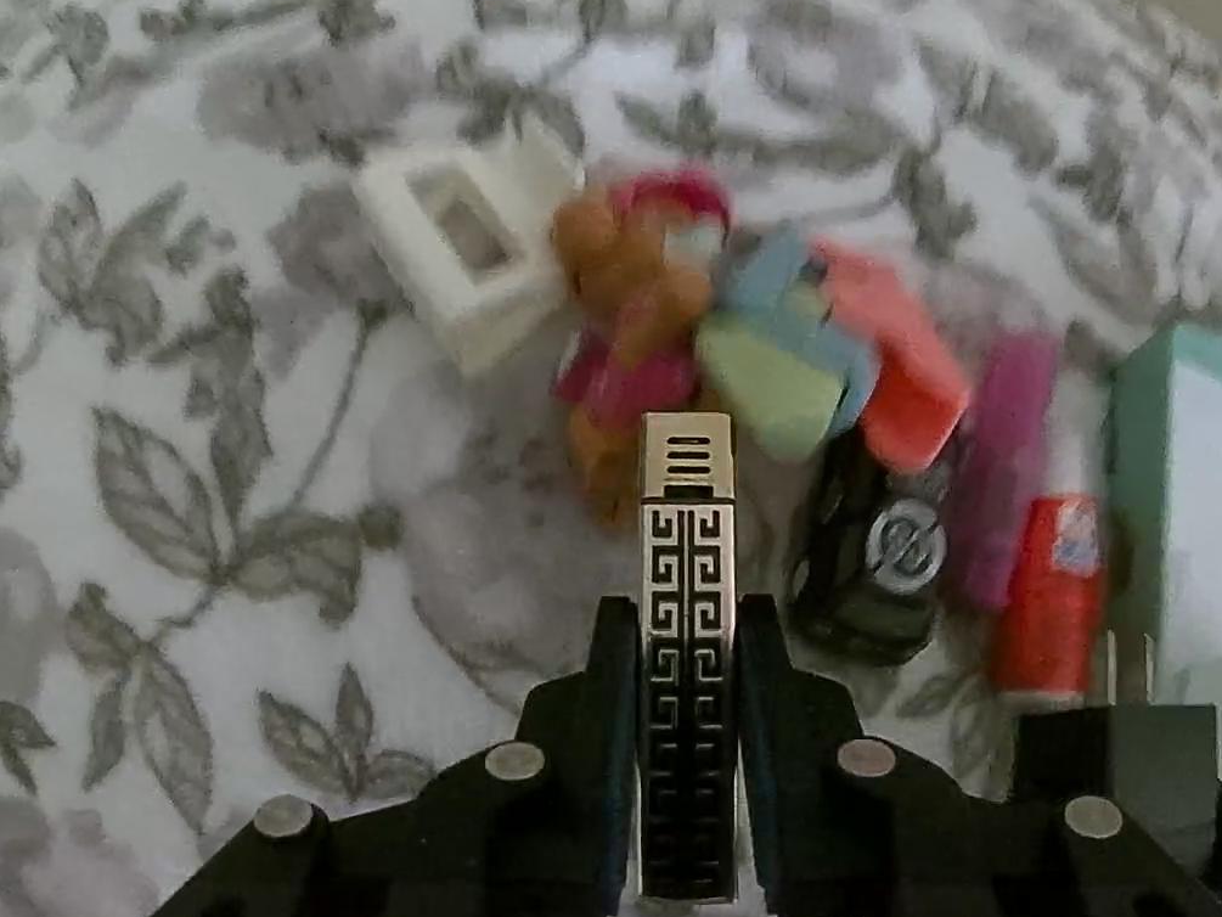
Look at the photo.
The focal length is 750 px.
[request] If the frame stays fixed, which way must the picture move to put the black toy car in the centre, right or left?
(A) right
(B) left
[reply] B
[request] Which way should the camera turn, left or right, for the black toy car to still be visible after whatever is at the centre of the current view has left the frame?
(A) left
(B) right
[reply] B
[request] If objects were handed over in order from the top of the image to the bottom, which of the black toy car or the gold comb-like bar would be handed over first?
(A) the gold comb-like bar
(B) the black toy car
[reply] B
